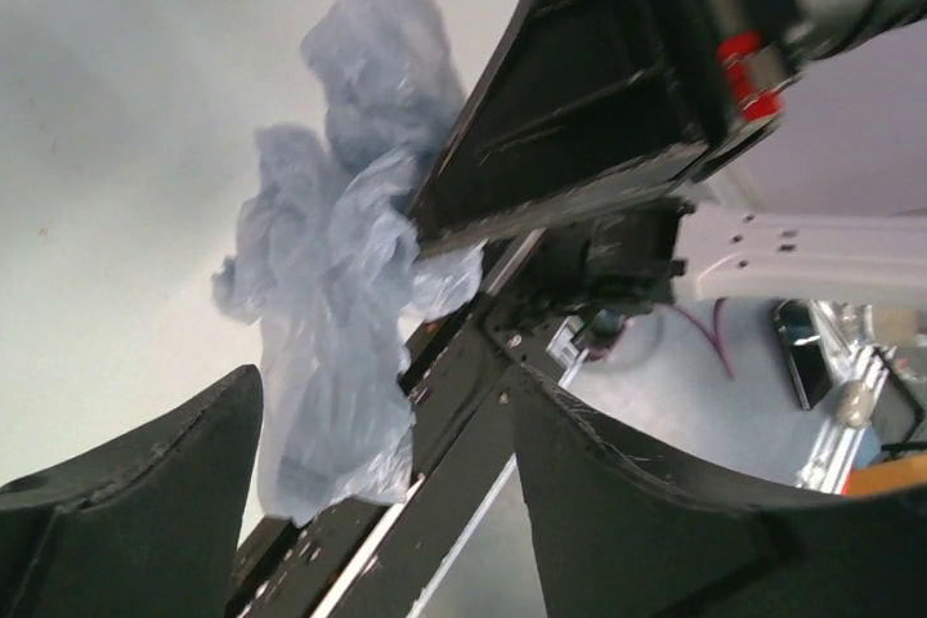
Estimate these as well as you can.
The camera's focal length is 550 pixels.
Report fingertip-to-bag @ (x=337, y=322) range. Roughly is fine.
Roughly 2 cm

